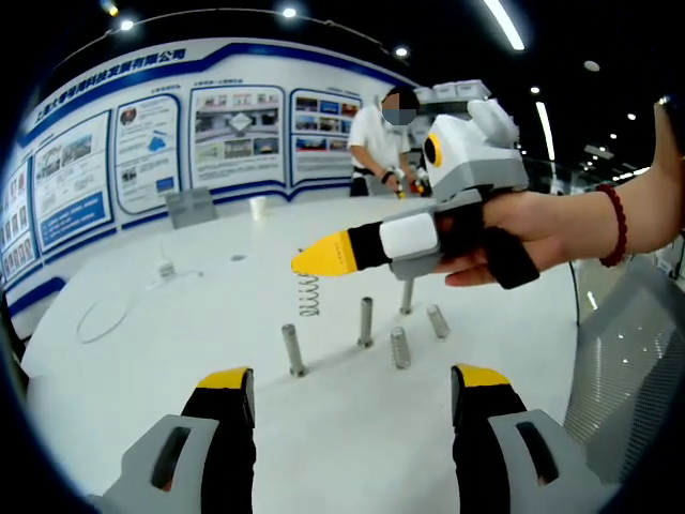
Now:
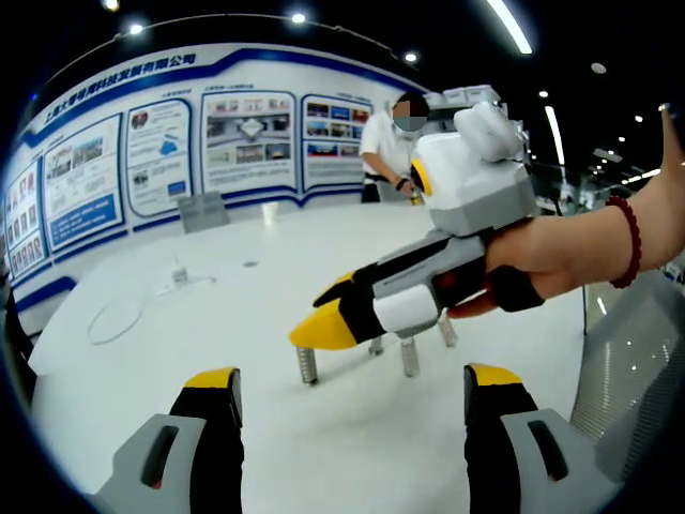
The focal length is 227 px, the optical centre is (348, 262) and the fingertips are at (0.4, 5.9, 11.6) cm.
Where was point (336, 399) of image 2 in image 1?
[326, 392]
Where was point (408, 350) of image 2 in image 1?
[398, 342]
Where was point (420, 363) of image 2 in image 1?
[412, 355]
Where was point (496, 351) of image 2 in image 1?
[487, 342]
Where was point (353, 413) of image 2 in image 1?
[343, 406]
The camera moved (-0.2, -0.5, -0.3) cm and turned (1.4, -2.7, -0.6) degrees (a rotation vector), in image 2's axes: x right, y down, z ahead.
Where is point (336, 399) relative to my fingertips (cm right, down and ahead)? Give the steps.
In image 1: (326, 392)
Lens distortion: too large to triangulate
Depth by eye ≈ 18.3 cm
Right of the camera ≈ -1.1 cm
Down from the camera ≈ 12.7 cm
From the fingertips = (right, down, depth) − fingertips = (-1.1, 12.7, 18.3) − (0.4, 5.9, 11.6) = (-1.5, 6.8, 6.7) cm
Between the fingers? no
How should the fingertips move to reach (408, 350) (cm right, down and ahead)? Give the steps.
In image 1: (398, 342)
Lens distortion: small
With the camera's turn undone = (398, 342) rotated by (-1.4, 2.7, 0.6) degrees = (409, 350)
Disparity in x = 409 − 408 = 1 px, too small to triangulate
Depth by eye ≈ 23.4 cm
Right of the camera ≈ 6.7 cm
Down from the camera ≈ 9.8 cm
From the fingertips = (right, down, depth) − fingertips = (6.7, 9.8, 23.4) − (0.4, 5.9, 11.6) = (6.3, 3.9, 11.8) cm
Between the fingers? no
